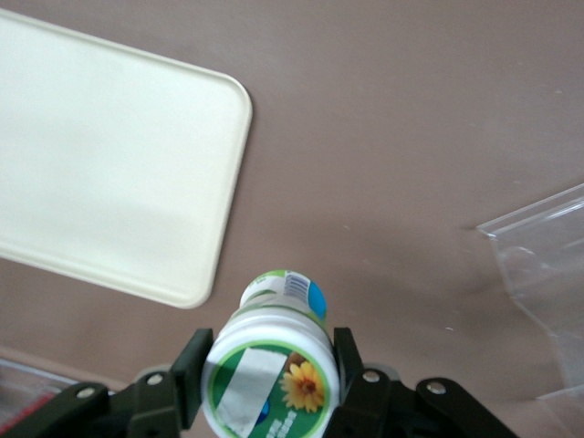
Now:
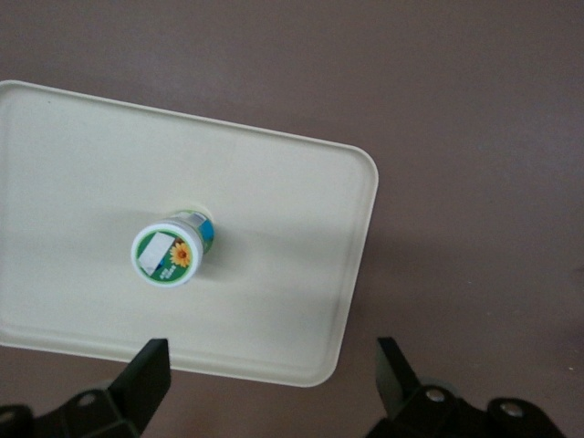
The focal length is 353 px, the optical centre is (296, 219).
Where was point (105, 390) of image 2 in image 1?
on the gripper
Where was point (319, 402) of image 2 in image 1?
[197, 327]
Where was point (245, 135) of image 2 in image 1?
[131, 59]
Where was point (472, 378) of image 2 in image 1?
[346, 325]
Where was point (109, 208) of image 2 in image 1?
[8, 118]
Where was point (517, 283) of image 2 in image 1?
[397, 234]
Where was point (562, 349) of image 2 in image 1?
[441, 308]
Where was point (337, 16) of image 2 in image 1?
out of view
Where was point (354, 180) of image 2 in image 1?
[232, 111]
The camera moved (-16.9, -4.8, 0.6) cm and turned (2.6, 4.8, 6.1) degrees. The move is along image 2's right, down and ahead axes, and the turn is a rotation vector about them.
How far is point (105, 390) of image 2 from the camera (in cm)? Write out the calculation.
In image 1: it moves with the camera, so can't triangulate
Depth by eye ~ 10.4 cm
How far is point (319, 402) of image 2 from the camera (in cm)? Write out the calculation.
In image 1: (197, 327)
Lens distortion: small
With the camera's turn undone = (197, 327) rotated by (-2.6, -4.8, -6.1) degrees = (176, 360)
Parallax in x = 176 - 319 = -143 px
Pixels from centre = 176 - 296 = -120 px
Depth = (focal length * move right - pixels from centre * move ahead) / parallax = (353 * (-16.9) - (-120) * 0.6) / (-143) = (-5965.7 - (-72)) / (-143) = -5893.7 / (-143) = 41.2 cm
